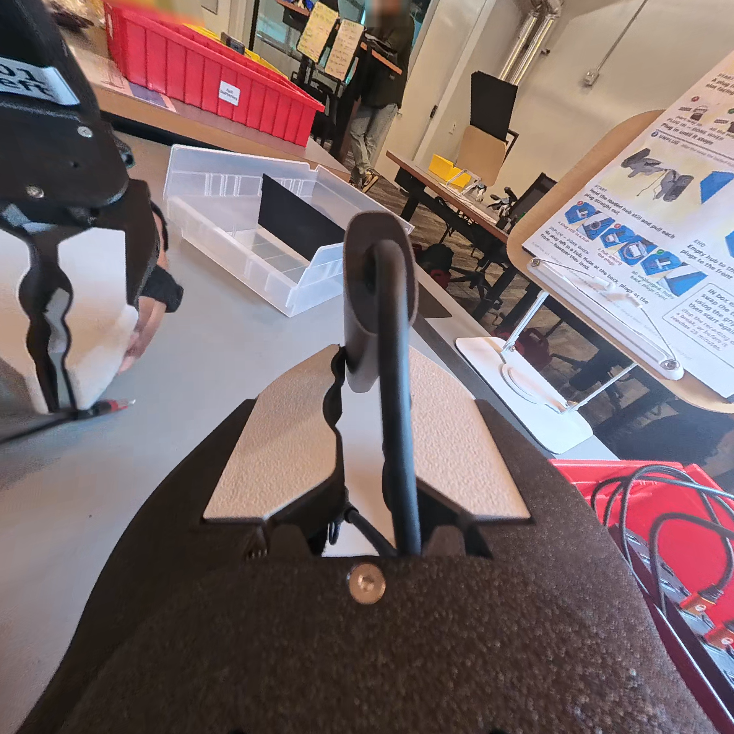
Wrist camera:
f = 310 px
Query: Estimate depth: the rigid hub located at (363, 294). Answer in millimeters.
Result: Roughly 72 millimeters.
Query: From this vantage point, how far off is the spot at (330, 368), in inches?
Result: The spot at (330, 368) sits about 4.3 inches away.
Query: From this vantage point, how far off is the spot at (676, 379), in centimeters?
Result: Close to 32.9 centimeters.
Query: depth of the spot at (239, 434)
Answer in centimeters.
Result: Roughly 8.2 centimeters.
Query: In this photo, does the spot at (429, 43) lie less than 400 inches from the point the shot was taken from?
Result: yes
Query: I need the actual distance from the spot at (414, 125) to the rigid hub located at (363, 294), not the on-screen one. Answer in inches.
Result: Somewhere around 239.5 inches.
